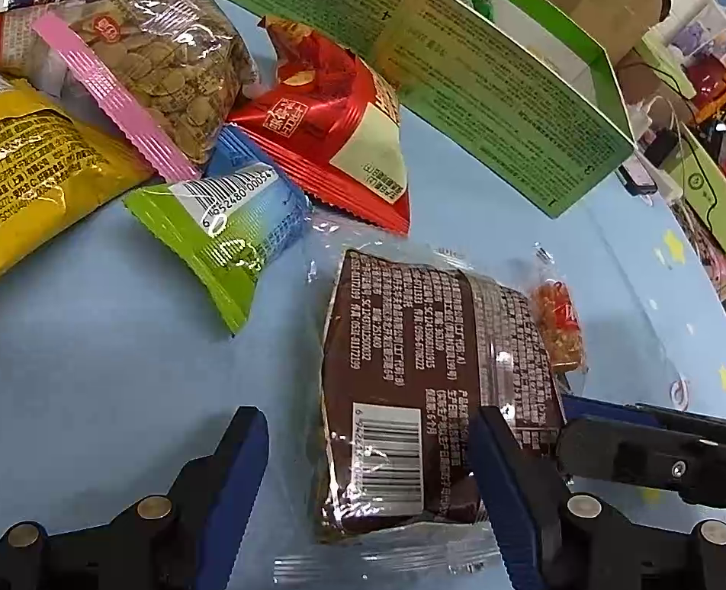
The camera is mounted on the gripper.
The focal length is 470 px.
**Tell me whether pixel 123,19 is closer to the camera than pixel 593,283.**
Yep

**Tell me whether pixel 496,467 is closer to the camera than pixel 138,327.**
Yep

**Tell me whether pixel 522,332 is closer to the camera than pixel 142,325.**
Nope

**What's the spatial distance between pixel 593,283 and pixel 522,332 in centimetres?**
~13.1 cm

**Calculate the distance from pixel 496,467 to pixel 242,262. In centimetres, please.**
~8.6 cm

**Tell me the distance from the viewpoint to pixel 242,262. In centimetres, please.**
~13.1 cm

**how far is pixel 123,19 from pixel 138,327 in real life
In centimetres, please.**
~9.7 cm

